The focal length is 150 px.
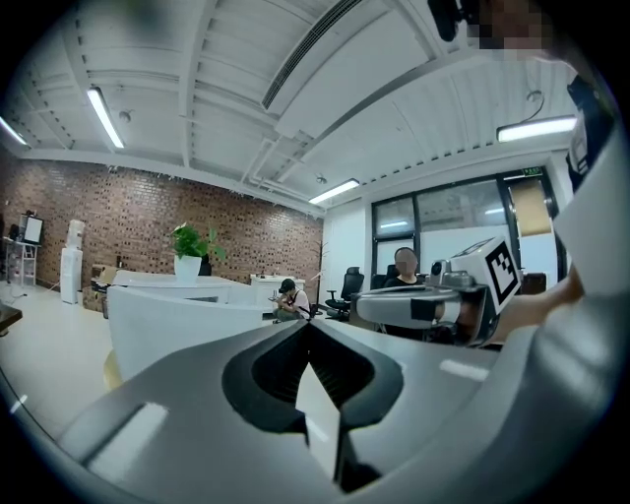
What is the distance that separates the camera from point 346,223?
351.2 centimetres

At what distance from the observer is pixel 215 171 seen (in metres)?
2.495

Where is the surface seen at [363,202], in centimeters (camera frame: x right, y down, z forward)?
(112.5, -110.8, 319.7)

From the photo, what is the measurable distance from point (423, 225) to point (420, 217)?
0.624ft

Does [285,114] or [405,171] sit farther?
[405,171]

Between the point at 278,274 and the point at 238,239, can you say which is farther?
the point at 278,274

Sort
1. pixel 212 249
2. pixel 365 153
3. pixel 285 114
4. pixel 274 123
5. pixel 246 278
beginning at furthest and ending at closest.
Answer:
pixel 246 278
pixel 212 249
pixel 365 153
pixel 274 123
pixel 285 114

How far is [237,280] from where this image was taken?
270.4 cm

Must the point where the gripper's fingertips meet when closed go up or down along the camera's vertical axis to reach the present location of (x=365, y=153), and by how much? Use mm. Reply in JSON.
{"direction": "up", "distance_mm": 1669}

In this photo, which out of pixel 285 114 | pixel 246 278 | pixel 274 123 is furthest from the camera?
pixel 246 278

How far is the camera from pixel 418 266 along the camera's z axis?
2429 mm

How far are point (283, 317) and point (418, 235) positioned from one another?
2.810m

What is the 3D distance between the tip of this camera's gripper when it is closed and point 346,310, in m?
2.766

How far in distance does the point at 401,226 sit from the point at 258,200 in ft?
10.079

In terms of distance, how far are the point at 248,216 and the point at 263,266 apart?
110.3 cm

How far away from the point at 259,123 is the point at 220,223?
1873 millimetres

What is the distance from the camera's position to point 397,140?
174.0 cm

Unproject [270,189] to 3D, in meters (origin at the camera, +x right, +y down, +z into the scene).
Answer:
(-0.982, -1.373, 3.107)

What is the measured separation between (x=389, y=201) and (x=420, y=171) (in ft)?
3.115

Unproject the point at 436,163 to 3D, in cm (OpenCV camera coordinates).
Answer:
(210.2, -149.9, 190.7)

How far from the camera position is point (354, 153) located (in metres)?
2.163

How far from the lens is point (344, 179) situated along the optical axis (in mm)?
2957

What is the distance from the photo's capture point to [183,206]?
2.122 metres

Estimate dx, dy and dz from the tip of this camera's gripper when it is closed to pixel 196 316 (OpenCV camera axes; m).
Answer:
(-0.237, 0.074, 0.120)

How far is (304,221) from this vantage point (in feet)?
12.505

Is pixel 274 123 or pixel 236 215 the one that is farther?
pixel 236 215

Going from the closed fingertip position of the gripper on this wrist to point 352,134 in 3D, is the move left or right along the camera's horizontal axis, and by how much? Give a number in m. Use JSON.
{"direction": "right", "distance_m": 0.549}
